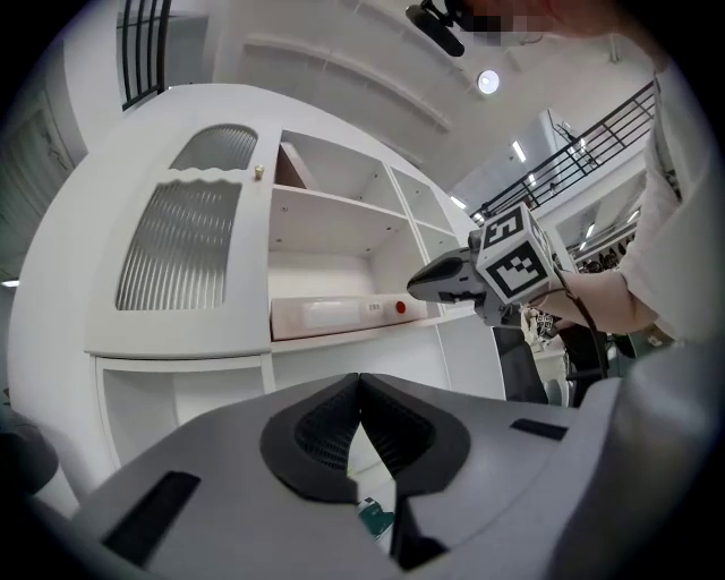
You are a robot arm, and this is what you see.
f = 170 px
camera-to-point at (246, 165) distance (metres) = 0.27
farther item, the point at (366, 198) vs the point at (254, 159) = point at (366, 198)
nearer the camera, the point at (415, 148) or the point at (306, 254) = point at (306, 254)
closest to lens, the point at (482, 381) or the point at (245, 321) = point at (245, 321)
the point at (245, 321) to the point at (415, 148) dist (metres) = 5.76
